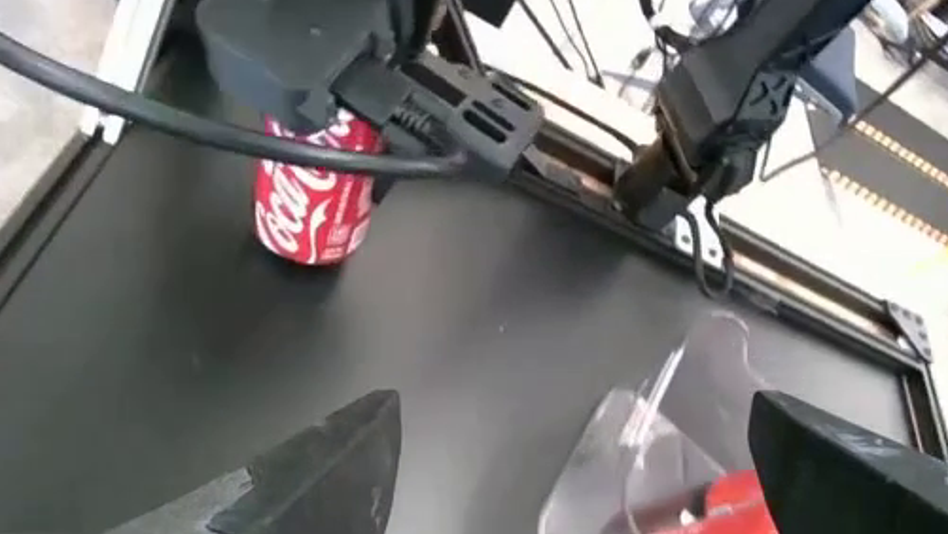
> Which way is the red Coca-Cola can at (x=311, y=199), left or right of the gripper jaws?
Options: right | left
left
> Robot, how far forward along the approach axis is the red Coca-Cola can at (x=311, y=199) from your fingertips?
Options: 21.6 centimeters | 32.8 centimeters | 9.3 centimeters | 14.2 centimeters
21.6 centimeters
